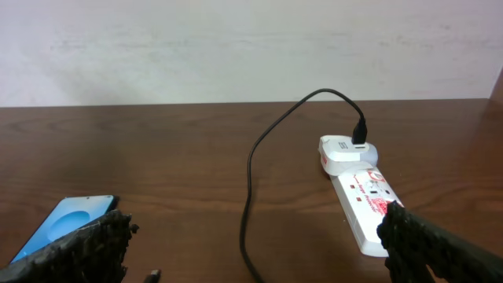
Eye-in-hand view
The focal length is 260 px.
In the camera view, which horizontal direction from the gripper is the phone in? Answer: left
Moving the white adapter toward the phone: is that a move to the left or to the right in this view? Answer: left
